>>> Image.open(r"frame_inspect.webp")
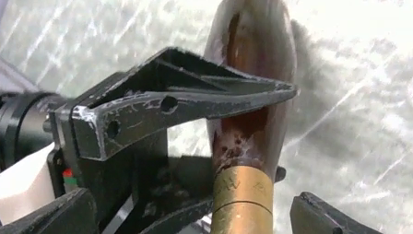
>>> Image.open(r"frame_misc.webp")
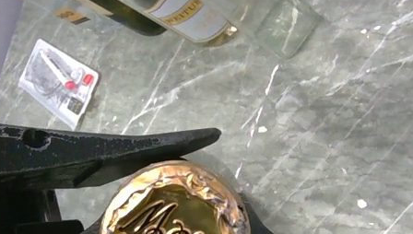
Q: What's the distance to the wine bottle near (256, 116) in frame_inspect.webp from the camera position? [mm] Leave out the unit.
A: 219
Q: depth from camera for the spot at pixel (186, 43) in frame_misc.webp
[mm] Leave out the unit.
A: 458
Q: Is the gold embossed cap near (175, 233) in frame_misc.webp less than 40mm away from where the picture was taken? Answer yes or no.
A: No
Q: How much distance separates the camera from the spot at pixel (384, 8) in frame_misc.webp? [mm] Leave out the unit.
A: 340
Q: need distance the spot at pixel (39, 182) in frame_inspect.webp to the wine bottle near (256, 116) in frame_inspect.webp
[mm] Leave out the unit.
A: 115
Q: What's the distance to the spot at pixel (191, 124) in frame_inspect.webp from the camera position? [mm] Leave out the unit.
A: 469
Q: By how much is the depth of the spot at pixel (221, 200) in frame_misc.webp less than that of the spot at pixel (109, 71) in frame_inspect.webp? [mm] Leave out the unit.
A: 476
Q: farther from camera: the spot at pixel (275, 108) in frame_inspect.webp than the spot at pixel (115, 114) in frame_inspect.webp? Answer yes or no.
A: Yes
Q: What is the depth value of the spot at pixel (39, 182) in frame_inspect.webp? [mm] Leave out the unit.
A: 164
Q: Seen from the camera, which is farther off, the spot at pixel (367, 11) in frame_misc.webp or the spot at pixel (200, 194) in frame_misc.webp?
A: spot at pixel (367, 11) in frame_misc.webp
